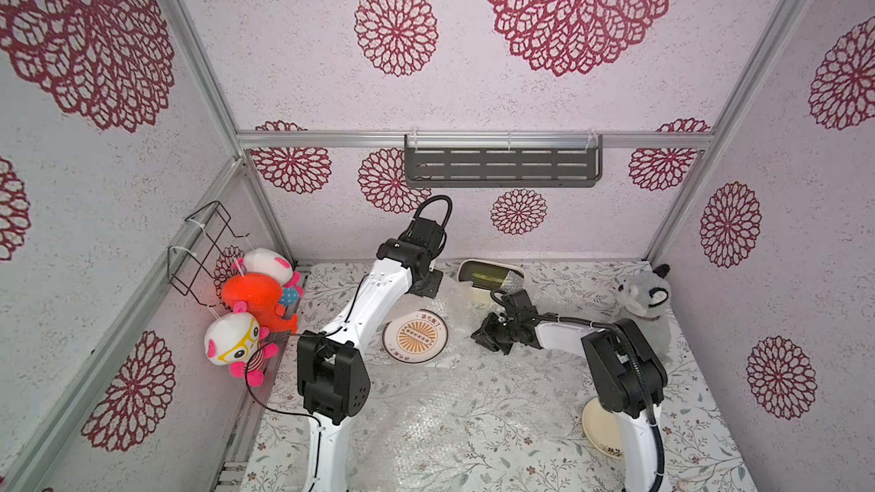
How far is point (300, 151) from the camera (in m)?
0.990
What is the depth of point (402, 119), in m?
0.927
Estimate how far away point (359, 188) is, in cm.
107.5
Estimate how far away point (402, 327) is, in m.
1.063
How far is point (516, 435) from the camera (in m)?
0.881
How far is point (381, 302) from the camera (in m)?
0.600
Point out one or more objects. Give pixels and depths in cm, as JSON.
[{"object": "white pink plush top", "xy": [262, 260], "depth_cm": 95.9}, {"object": "red octopus plush toy", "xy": [243, 287], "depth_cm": 90.8}]
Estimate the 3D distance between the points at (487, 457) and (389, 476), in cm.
22.0
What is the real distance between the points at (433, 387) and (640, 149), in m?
0.816
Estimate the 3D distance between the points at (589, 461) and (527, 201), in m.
0.712
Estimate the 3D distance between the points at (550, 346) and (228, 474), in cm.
76.0
